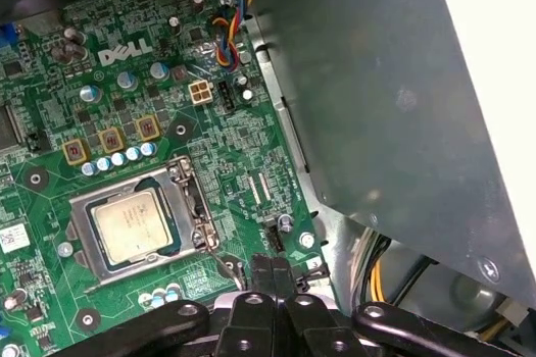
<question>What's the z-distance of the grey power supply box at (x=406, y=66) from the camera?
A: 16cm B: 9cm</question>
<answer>B</answer>
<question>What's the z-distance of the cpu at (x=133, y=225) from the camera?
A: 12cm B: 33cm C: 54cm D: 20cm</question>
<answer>D</answer>
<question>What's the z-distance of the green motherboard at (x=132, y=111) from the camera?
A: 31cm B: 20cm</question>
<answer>B</answer>
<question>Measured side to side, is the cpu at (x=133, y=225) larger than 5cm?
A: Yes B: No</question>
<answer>B</answer>
